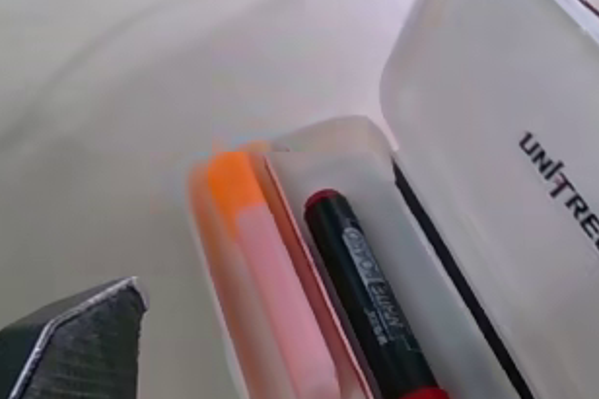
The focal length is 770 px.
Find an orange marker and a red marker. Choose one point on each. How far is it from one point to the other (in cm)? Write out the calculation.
Orange marker: at (261, 275), depth ≈ 26.4 cm
Red marker: at (387, 341), depth ≈ 24.8 cm
Offset across the image ≈ 4.7 cm
Depth offset = 26.4 - 24.8 = 1.6 cm
Straight-line distance = √(offset across the image² + depth offset²) = √(4.7² + 1.6²) = 5.0 cm
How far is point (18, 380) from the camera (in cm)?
7.1
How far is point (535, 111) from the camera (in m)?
0.244
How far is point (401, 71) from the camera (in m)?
0.304
